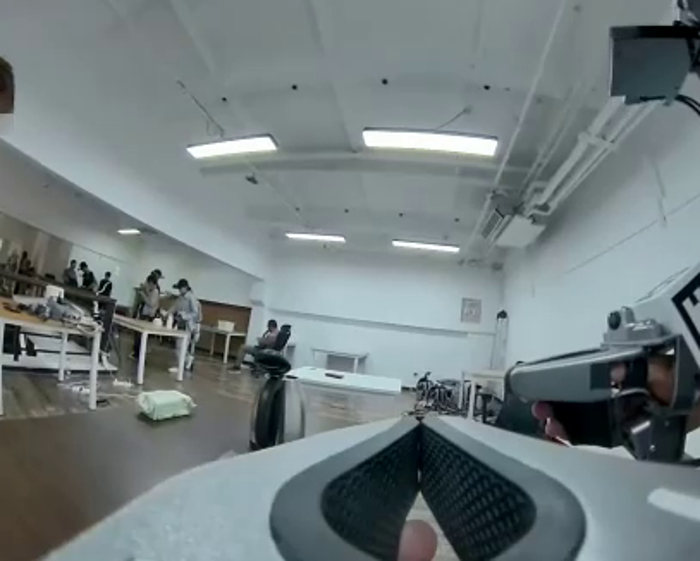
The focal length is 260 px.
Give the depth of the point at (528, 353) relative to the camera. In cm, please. approximately 331.1cm
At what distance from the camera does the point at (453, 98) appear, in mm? approximately 2361mm
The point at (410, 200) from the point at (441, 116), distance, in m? approximately 1.731m
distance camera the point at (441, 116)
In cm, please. approximately 262.8cm
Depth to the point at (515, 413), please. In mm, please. approximately 1869mm
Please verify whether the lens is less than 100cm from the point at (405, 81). no
